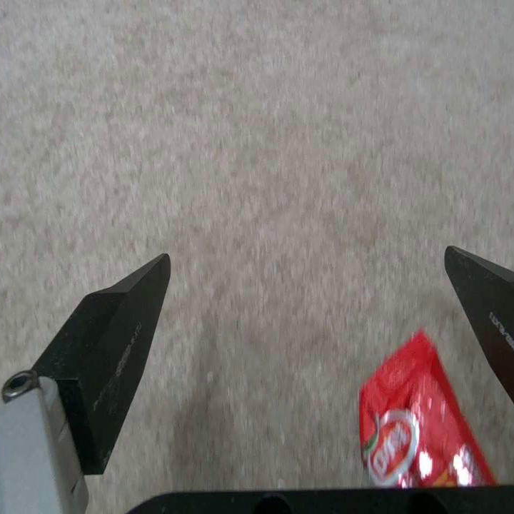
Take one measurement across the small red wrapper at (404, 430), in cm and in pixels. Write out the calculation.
Real size ≈ 3.1 cm
Edge pixels: (362, 450), (458, 407)
Size in pixels = √((458 - 362)² + (450 - 407)²) = 105 px
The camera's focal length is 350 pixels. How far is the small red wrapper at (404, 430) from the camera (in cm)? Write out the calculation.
Depth = focal length × real size / size in pixels = 350 × 3.1 / 105 = 10.3 cm
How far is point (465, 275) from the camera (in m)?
0.11
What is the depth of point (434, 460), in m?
0.10
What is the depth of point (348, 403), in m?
0.12
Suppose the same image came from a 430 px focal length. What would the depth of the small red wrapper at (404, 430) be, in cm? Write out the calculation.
Depth = focal length × real size / size in pixels = 430 × 3.1 / 105 = 12.7 cm
